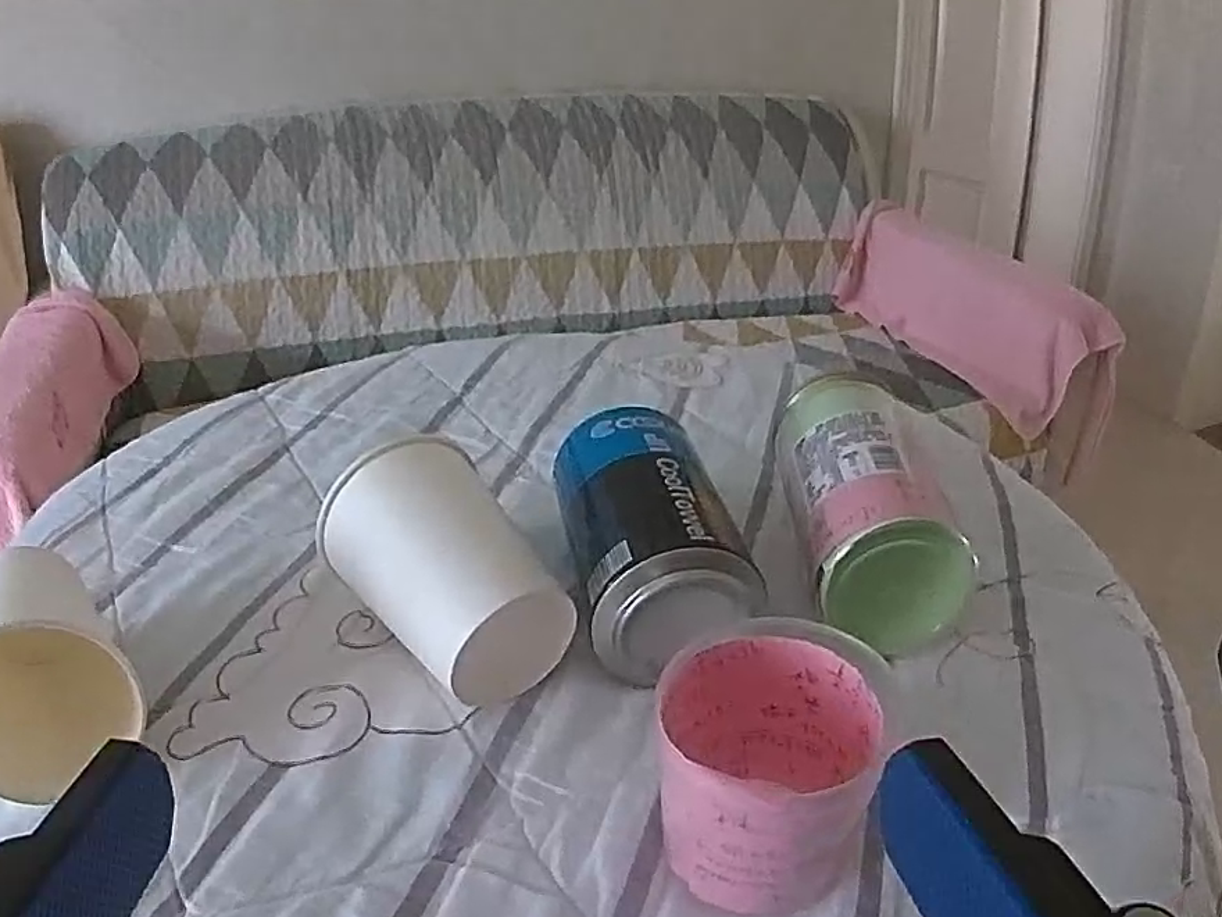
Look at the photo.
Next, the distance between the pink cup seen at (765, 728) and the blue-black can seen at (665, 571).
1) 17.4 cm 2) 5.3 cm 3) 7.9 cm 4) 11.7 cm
3) 7.9 cm
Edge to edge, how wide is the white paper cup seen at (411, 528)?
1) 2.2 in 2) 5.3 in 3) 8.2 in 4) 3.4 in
1) 2.2 in
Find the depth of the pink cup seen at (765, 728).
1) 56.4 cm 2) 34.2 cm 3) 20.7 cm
3) 20.7 cm
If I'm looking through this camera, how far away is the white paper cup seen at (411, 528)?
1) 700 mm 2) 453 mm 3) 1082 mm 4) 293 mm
4) 293 mm
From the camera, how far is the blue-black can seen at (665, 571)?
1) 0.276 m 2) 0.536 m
1) 0.276 m
